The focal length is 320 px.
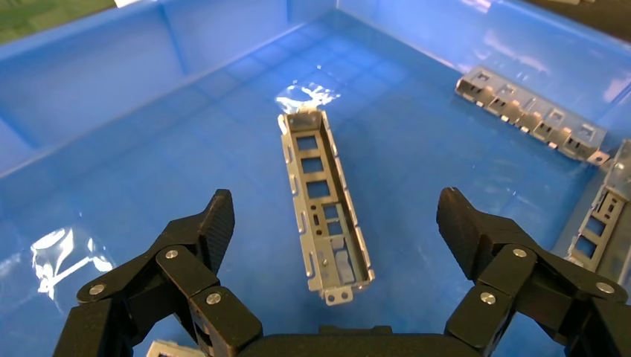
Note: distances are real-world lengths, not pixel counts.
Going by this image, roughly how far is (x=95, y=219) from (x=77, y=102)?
90 millimetres

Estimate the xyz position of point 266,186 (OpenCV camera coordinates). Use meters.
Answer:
(-0.036, 0.003, 0.234)

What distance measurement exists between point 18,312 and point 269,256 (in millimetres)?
143

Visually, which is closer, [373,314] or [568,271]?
[568,271]

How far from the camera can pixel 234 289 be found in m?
0.194

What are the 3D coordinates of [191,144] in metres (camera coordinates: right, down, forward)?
(-0.096, -0.029, 0.250)

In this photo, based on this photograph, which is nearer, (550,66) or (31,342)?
(31,342)

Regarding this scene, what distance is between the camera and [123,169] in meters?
0.235

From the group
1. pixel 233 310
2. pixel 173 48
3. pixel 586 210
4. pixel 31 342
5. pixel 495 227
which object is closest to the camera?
pixel 233 310

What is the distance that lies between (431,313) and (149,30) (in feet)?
0.901

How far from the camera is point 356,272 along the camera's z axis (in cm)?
19.1

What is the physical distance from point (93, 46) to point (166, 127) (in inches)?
2.77

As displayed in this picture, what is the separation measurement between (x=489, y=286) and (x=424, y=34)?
0.295m

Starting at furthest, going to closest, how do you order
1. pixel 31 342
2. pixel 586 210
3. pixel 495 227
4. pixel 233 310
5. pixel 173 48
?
pixel 173 48 → pixel 586 210 → pixel 31 342 → pixel 495 227 → pixel 233 310

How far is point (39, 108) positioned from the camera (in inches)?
8.58

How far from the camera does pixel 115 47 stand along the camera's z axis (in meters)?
0.228

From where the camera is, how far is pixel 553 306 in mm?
99

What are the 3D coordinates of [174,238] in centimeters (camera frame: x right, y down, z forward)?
(-5.0, 2.0, 11.5)

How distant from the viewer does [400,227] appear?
221 millimetres

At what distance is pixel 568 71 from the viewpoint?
25.3 cm

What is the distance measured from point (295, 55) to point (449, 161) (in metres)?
0.175

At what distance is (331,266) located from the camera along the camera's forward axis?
0.192 meters

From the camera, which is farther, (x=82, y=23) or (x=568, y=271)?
(x=82, y=23)
